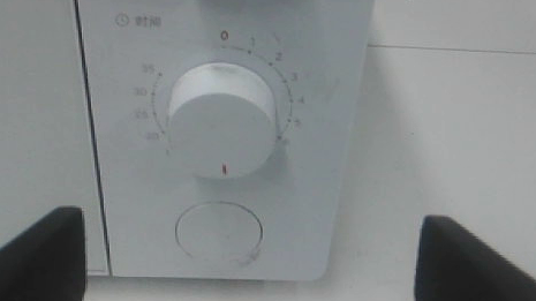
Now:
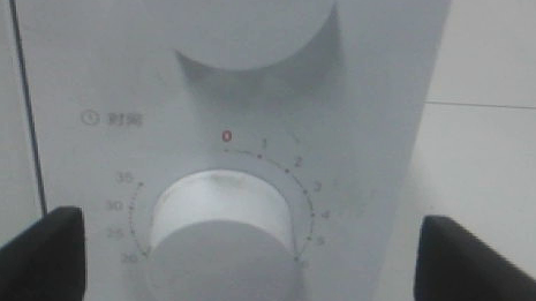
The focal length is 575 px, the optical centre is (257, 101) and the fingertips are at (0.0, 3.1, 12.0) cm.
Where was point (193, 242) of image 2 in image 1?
[199, 113]
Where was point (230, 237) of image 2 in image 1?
[226, 109]
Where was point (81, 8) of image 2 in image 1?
out of view
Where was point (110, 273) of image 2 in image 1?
[137, 148]
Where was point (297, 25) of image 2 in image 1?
out of view
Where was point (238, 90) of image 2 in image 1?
out of view
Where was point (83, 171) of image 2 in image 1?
[117, 64]
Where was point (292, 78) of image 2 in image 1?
out of view
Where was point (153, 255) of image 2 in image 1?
[170, 123]
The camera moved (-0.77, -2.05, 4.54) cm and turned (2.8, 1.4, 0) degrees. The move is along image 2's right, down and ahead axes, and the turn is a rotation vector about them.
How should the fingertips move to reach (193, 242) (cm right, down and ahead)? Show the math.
In image 1: (199, 113)
Lens distortion: small
Without the rotation = (199, 113) rotated by (-2.8, -1.4, 0) degrees = (185, 141)
Parallax in y = 141 - 242 = -101 px
Pixels from centre = 141 - 101 = 40 px
Depth = (focal length * move down - pixels from centre * move ahead) / parallax = (575 * (-2.05) - 40 * 4.54) / (-101) = (-1178.75 - 181.6) / (-101) = -1360.35 / (-101) = 13.5 cm
Right of the camera = (x - centre x) * depth / focal length = (193 - 257) * 13.5 / 575 = -1.5 cm
Down from the camera = (y - centre y) * depth / focal length = (242 - 101) * 13.5 / 575 = 3.3 cm
Offset = (right, down, depth) - fingertips = (-1.5, 3.3, 13.5) - (0.0, 3.1, 12.0) = (-1.5, 0.2, 1.5) cm
Between the fingers? maybe
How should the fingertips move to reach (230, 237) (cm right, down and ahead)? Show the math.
In image 1: (226, 109)
Lens distortion: small
Without the rotation = (226, 109) rotated by (-2.8, -1.4, 0) degrees = (212, 137)
Parallax in y = 137 - 237 = -100 px
Pixels from centre = 137 - 101 = 36 px
Depth = (focal length * move down - pixels from centre * move ahead) / parallax = (575 * (-2.05) - 36 * 4.54) / (-100) = (-1178.75 - 163.44) / (-100) = -1342.19 / (-100) = 13.4 cm
Right of the camera = (x - centre x) * depth / focal length = (230 - 257) * 13.4 / 575 = -0.6 cm
Down from the camera = (y - centre y) * depth / focal length = (237 - 101) * 13.4 / 575 = 3.2 cm
Offset = (right, down, depth) - fingertips = (-0.6, 3.2, 13.4) - (0.0, 3.1, 12.0) = (-0.6, 0.1, 1.4) cm
Between the fingers? maybe
